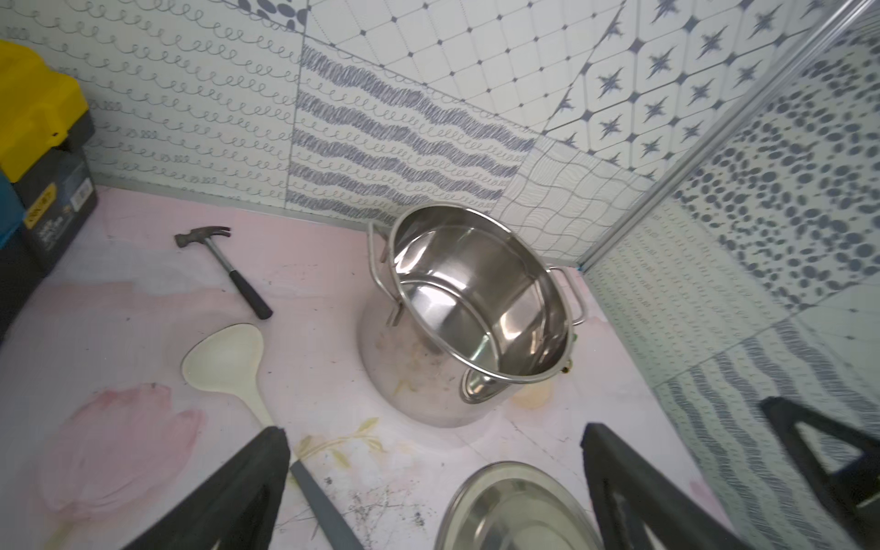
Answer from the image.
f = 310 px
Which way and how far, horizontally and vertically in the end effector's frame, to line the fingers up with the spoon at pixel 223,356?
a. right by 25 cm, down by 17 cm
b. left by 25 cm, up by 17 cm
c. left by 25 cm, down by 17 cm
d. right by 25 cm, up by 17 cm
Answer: c
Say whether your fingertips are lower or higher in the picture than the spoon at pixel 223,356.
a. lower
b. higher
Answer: a
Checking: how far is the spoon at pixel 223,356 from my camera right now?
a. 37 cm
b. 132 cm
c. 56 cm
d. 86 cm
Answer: a
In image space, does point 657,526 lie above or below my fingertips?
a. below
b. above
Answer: a
